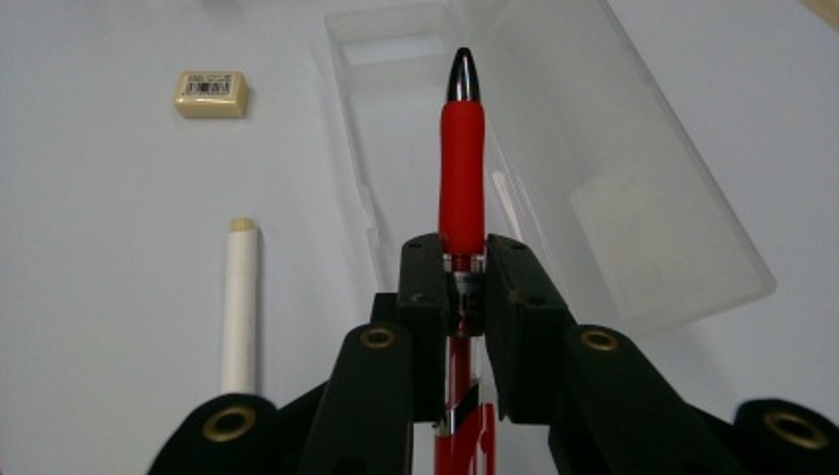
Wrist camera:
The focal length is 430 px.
Horizontally in the image, the red pen at pixel (x=464, y=450) is, relative to the white pen at pixel (x=242, y=238), to the right.
depth from camera, the red pen at pixel (x=464, y=450) vs the eraser at pixel (x=210, y=92): closer
Since the eraser at pixel (x=210, y=92) won't move, the red pen at pixel (x=464, y=450) must go to the left in the image to meet it.
Along the image's vertical axis, the white pen at pixel (x=242, y=238) is displaced from the eraser at pixel (x=210, y=92) in this direction: down.
Looking at the image, the white pen at pixel (x=242, y=238) is positioned relative to the red pen at pixel (x=464, y=450) in this vertical direction: up.
toward the white pen at pixel (x=242, y=238), the camera-relative depth direction for the red pen at pixel (x=464, y=450): farther
